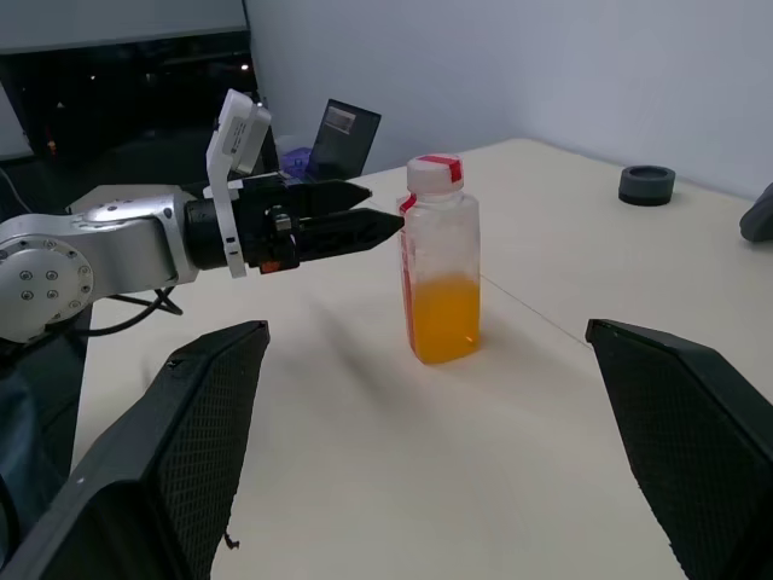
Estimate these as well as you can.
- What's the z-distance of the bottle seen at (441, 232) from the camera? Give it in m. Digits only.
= 0.326
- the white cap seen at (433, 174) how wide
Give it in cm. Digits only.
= 3.8
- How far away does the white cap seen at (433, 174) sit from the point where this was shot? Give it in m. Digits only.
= 0.308
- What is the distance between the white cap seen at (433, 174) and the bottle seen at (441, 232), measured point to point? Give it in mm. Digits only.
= 40
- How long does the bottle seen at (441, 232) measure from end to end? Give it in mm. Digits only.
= 162
